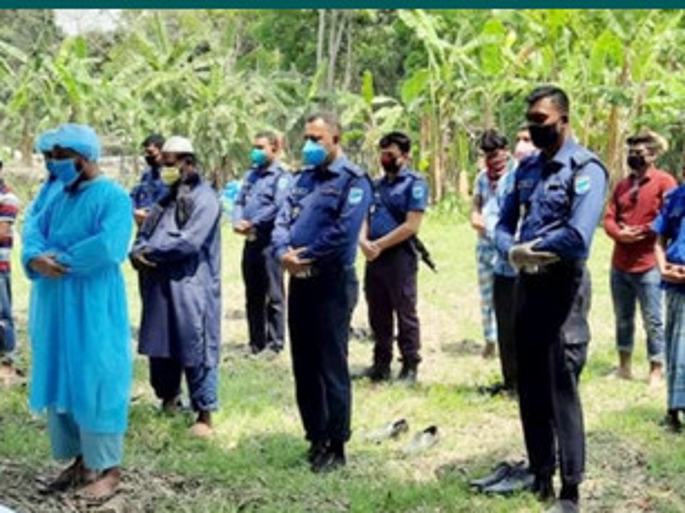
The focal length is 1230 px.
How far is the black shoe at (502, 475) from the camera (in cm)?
571.1
